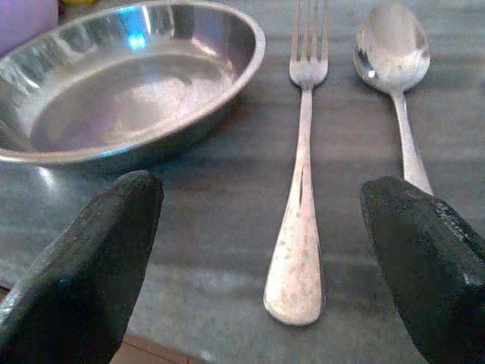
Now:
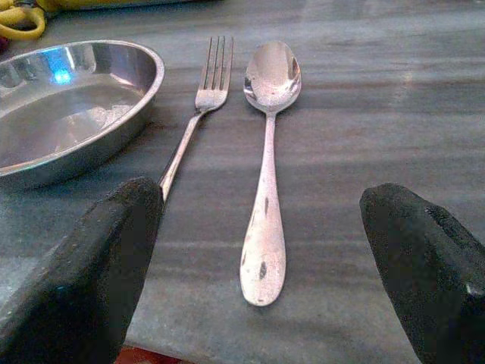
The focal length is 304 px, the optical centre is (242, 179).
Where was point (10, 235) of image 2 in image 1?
hidden
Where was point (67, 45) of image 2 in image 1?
[143, 5]
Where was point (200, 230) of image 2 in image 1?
[334, 239]
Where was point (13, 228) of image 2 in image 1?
hidden
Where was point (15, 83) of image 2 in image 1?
[86, 48]
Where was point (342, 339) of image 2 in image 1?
out of view
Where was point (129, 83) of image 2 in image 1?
[214, 53]
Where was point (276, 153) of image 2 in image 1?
[411, 144]
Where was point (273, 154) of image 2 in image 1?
[413, 145]
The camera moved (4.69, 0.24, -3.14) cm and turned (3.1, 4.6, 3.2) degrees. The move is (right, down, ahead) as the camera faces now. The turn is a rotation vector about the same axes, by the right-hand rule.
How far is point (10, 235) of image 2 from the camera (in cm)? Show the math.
In image 1: hidden, so can't triangulate
Depth ≈ 15.6 cm
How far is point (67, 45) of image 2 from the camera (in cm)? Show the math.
In image 1: (143, 5)
Lens distortion: small
With the camera's turn undone = (143, 5) rotated by (-3.1, -4.6, -3.2) degrees = (109, 28)
Disparity in x = 109 - 67 = 42 px
Pixels from centre = 109 - 242 = -133 px
Depth = (focal length * move right - pixels from centre * move ahead) / disparity = (304 * 4.69 - (-133) * (-3.14)) / 42 = (1425.76 - 417.62) / 42 = 1008.14 / 42 = 24.0 cm
